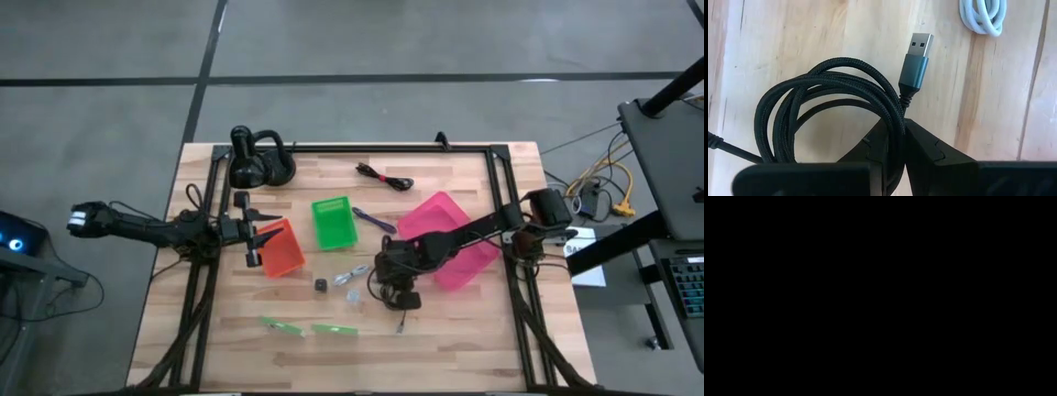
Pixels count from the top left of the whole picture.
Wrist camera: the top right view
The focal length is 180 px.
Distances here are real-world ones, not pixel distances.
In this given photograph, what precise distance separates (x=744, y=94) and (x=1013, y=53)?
19.7 centimetres

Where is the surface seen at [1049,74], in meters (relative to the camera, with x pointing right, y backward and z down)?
(0.113, -0.117, -0.015)

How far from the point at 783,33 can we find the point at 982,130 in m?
0.160

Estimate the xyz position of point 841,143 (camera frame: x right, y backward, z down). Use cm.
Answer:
(-3.0, -13.1, 3.4)

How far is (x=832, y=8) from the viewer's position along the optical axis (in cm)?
12.8

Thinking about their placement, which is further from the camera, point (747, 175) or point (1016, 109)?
point (1016, 109)

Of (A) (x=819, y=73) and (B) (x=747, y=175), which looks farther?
(A) (x=819, y=73)

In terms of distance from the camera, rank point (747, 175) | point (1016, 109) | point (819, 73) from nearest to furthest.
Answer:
point (747, 175) < point (819, 73) < point (1016, 109)

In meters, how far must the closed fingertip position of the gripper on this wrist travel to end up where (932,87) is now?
0.039

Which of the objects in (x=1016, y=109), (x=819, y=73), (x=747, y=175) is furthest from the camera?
(x=1016, y=109)

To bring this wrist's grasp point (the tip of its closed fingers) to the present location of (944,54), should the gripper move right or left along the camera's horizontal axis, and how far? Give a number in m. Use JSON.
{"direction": "right", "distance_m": 0.033}

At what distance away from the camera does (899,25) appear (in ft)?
0.408

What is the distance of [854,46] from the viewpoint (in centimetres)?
12.7

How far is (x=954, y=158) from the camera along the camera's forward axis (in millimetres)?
60

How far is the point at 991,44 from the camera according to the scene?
120mm

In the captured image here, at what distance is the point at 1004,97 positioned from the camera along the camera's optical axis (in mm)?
120

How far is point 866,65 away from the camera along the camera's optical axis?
3.74 inches

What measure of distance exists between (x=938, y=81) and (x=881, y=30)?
0.054m

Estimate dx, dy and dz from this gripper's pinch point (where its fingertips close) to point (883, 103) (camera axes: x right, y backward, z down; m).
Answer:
(-0.009, 0.017, -0.015)

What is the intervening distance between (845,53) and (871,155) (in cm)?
8.7

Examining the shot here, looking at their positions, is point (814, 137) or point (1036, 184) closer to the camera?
point (1036, 184)

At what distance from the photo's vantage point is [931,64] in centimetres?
12.3

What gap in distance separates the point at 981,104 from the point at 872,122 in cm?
7.7

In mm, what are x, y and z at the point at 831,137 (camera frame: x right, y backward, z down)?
(-37, -131, 30)

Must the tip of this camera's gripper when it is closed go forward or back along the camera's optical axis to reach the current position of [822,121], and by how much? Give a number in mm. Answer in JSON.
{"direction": "forward", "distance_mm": 22}

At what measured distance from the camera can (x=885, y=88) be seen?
9.4 centimetres

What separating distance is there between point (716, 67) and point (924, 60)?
0.157 m
